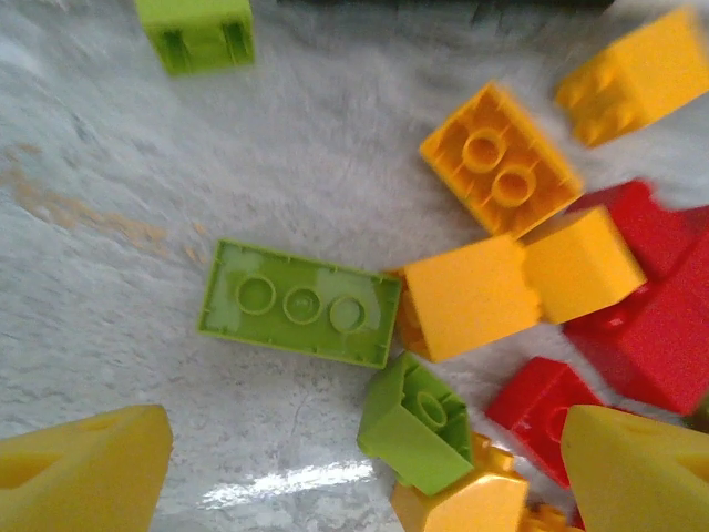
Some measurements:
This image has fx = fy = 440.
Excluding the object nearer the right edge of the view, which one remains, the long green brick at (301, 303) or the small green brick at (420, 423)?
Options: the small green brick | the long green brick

the long green brick

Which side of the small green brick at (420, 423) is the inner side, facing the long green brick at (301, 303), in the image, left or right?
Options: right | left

left

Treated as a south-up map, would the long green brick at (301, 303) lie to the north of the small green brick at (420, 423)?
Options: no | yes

no

